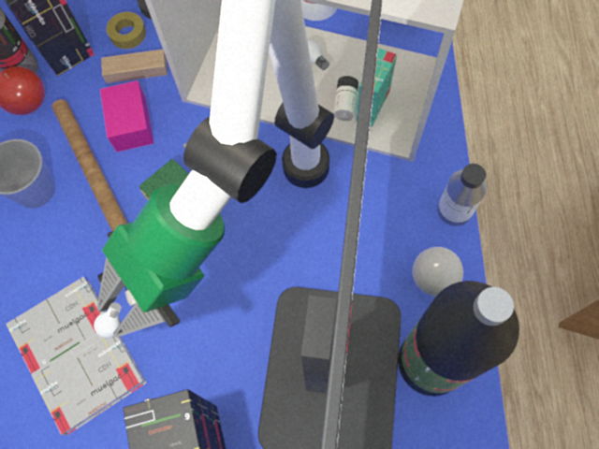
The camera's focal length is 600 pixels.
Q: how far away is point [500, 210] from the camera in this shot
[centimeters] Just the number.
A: 180.7
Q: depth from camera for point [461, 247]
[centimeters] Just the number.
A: 86.0
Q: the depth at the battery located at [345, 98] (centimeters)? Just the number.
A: 90.8
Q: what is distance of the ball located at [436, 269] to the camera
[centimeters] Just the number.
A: 78.1
